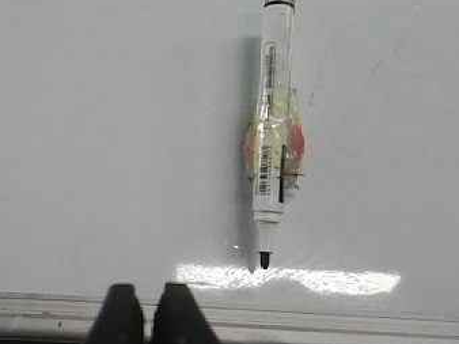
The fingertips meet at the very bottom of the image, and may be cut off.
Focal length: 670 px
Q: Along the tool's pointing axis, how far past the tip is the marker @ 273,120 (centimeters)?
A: 20.5 centimeters
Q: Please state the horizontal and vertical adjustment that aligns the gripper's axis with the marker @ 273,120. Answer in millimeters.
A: Right by 62 millimeters / down by 31 millimeters
